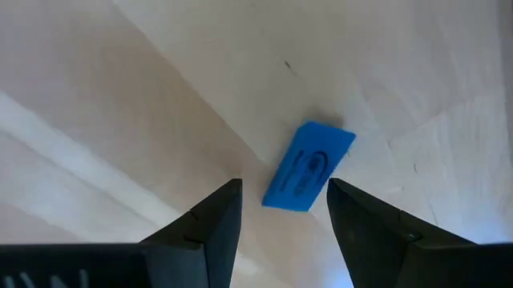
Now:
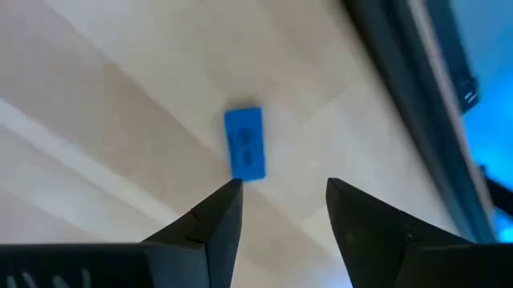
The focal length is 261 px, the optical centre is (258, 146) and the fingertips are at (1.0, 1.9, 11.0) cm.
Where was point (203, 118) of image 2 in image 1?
[267, 130]
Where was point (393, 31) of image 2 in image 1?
out of view
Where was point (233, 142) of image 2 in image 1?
[297, 163]
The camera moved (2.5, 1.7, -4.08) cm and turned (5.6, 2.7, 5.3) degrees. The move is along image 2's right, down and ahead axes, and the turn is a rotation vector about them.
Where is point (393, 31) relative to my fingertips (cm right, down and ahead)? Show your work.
Same point in image 1: out of view, so can't triangulate
Estimated depth: about 12.1 cm
Right of the camera: about 6.4 cm
Down from the camera: about -5.4 cm
Offset = (right, down, depth) - fingertips = (6.4, -5.4, 12.1) - (1.0, 1.9, 11.0) = (5.4, -7.3, 1.1) cm
Between the fingers? no
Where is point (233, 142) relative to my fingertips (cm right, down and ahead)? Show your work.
Same point in image 1: (297, 163)
Lens distortion: small
With the camera's turn undone = (297, 163) rotated by (-5.6, -2.7, -5.3) degrees = (287, 186)
Shift in x = 287 - 233 = 54 px
Pixels from centre = 287 - 258 = 29 px
Depth = (focal length * move right - pixels from centre * move ahead) / shift = (261 * 2.5 - 29 * (-4.08)) / 54 = (652.5 - (-118.32)) / 54 = 770.82 / 54 = 14.3 cm
Right of the camera = (x - centre x) * depth / focal length = (233 - 258) * 14.3 / 261 = -1.4 cm
Down from the camera = (y - centre y) * depth / focal length = (142 - 146) * 14.3 / 261 = -0.2 cm
Offset = (right, down, depth) - fingertips = (-1.4, -0.2, 14.3) - (1.0, 1.9, 11.0) = (-2.4, -2.1, 3.3) cm
Between the fingers? no
